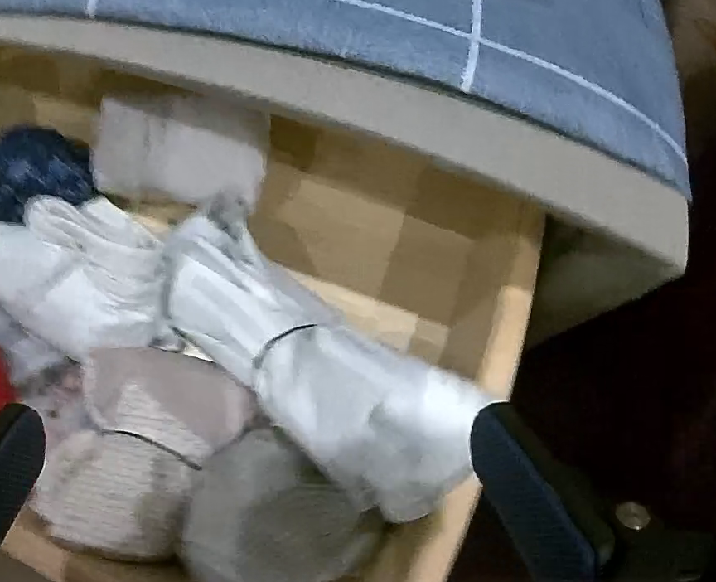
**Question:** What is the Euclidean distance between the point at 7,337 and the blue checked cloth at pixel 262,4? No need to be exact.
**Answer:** 8 in

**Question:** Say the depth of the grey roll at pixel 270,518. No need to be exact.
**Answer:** 7 in

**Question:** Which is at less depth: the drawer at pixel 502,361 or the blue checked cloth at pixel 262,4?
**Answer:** the blue checked cloth

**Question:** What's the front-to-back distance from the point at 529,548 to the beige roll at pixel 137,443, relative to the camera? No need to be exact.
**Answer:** 4 in

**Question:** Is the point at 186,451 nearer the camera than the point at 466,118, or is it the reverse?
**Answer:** the point at 466,118

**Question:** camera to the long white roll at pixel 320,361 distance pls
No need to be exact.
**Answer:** 7 in

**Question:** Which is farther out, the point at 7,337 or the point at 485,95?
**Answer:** the point at 7,337

